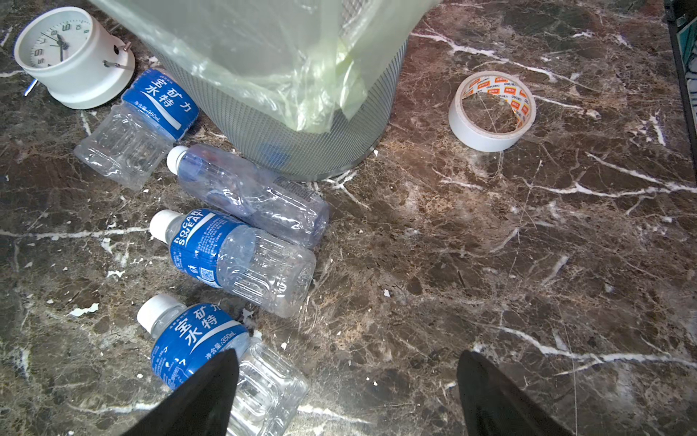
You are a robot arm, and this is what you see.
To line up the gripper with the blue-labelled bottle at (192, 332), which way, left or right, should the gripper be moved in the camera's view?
Left

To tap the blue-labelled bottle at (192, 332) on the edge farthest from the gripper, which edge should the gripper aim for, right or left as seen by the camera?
Left

